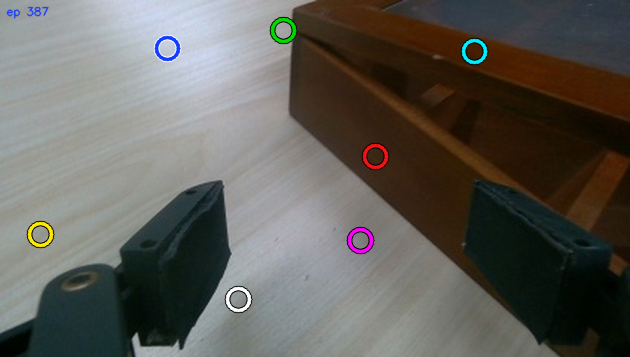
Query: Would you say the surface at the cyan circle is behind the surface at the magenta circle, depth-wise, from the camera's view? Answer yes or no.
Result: no
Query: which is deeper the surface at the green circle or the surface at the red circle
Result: surface at the green circle
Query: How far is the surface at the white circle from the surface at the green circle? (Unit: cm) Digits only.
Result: 18.8
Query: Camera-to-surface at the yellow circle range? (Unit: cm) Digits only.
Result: 13.3
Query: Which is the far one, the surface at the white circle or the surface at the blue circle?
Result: surface at the blue circle
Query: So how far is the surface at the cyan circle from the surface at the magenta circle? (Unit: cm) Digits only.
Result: 8.9
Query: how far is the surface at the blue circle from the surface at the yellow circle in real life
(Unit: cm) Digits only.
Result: 13.2
